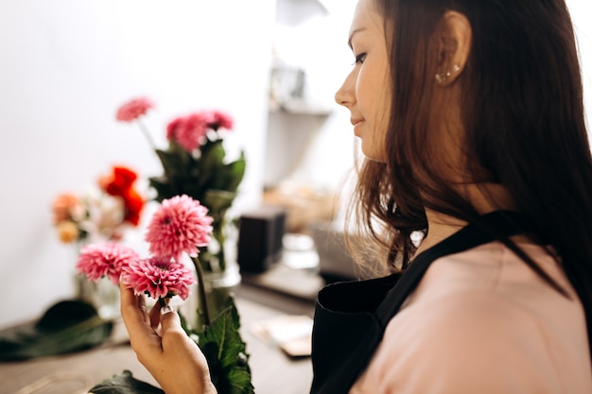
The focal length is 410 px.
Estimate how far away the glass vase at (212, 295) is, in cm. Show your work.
Edges: (181, 316), (238, 267)
Real size ≈ 14.6 cm
Size in the image = √((238 - 181)² + (316 - 267)²) = 75 px
Depth = focal length · real size / size in the image = 410 · 14.6 / 75 = 79.8 cm
